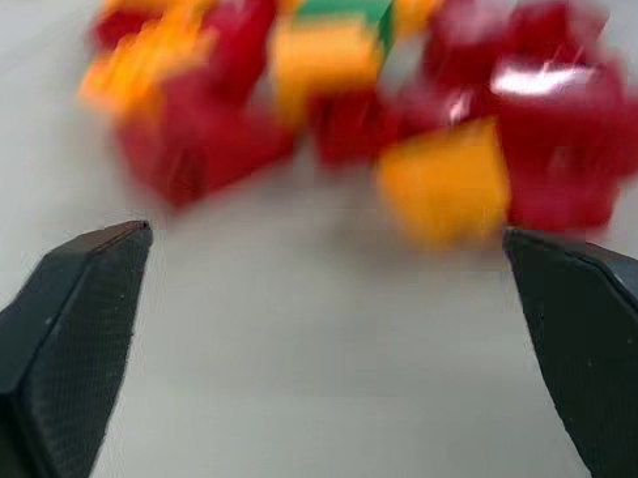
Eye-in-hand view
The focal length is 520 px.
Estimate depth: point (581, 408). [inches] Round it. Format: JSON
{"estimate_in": 3}
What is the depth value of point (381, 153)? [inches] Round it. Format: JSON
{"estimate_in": 7}
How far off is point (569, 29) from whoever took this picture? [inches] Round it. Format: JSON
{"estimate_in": 8}
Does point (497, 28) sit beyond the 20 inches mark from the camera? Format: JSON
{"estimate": false}
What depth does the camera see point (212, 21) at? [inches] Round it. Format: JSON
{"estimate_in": 9}
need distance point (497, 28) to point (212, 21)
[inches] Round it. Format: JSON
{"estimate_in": 5}
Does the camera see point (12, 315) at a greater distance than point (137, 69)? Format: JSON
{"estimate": false}
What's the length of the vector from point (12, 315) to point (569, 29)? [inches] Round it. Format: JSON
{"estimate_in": 9}
